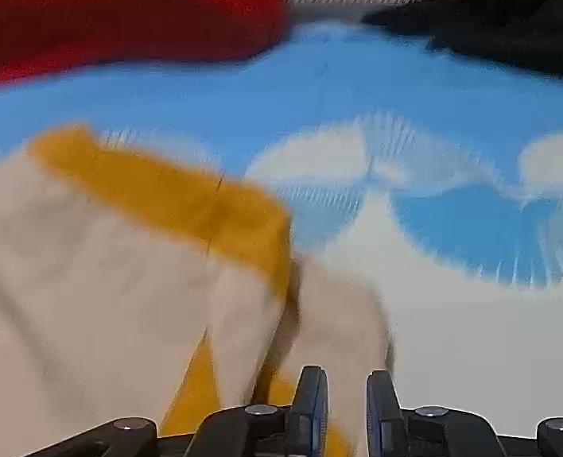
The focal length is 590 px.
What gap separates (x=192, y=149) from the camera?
70.3 centimetres

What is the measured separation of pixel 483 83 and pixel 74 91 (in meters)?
0.67

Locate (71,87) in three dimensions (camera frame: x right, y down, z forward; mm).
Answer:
(-372, -246, 979)

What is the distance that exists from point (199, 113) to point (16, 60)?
489mm

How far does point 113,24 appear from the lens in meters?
0.98

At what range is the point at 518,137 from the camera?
0.68m

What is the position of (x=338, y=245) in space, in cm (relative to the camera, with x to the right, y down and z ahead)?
(4.8, 1.5, 50.6)

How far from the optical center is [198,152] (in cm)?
69.5

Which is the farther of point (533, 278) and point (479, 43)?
point (479, 43)

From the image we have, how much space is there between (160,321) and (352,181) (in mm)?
322

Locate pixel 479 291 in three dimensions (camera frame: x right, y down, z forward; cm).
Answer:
(15.2, 4.8, 44.0)

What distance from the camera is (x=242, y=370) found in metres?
0.30

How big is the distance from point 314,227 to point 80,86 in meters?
0.63

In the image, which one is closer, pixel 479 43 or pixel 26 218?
pixel 26 218

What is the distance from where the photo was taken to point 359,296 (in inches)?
16.89

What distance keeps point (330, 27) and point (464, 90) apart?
44.1cm

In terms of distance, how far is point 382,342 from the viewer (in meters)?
0.39

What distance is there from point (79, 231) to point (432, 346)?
259 mm

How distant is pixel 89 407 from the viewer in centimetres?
28.3

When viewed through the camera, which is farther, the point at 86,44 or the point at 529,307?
the point at 86,44

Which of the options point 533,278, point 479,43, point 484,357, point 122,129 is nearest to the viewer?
point 484,357

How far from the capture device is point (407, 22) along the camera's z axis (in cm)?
111.9

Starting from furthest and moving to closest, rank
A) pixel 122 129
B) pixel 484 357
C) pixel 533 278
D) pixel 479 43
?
1. pixel 479 43
2. pixel 122 129
3. pixel 533 278
4. pixel 484 357
